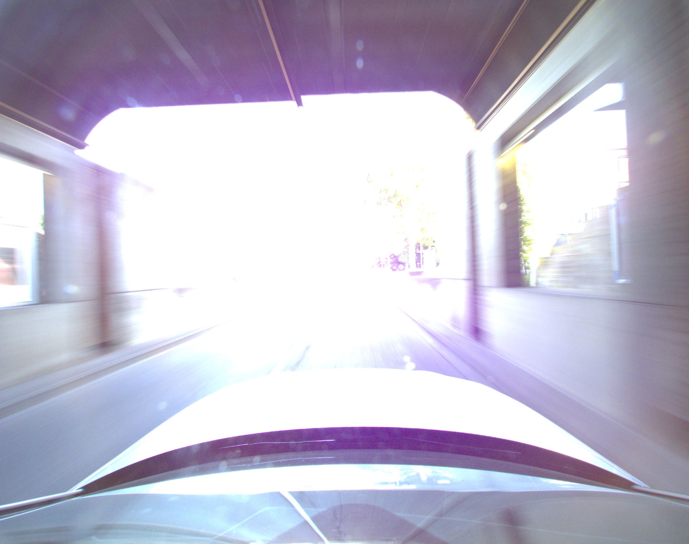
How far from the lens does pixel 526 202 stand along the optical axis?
423cm

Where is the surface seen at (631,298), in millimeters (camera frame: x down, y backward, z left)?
(230, -2152, -2352)

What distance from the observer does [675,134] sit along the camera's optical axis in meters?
1.89

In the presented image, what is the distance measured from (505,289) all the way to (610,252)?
1716 mm

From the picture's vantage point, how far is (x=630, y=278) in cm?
215

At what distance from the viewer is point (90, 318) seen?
16.0 ft

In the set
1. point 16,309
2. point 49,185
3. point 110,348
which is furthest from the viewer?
point 110,348

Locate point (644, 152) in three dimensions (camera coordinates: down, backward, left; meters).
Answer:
(-0.97, -2.15, -2.46)

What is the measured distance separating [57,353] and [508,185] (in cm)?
789

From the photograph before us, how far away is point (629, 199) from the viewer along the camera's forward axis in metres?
2.15

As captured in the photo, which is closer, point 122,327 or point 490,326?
point 490,326

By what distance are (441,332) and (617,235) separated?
4.09m

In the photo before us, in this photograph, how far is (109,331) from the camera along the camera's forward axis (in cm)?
532

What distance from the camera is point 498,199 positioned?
167 inches

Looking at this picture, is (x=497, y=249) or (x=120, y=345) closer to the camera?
(x=497, y=249)

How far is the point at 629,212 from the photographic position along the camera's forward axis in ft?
7.01

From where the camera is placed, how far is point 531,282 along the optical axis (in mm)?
4206

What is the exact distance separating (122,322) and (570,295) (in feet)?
25.2

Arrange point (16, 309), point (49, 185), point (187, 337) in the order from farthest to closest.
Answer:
point (187, 337), point (49, 185), point (16, 309)

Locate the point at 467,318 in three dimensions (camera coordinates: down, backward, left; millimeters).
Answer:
(973, -5309, -2440)

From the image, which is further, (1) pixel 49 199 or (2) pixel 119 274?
(2) pixel 119 274

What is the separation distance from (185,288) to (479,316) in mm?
7695

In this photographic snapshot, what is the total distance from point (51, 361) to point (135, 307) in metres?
1.73
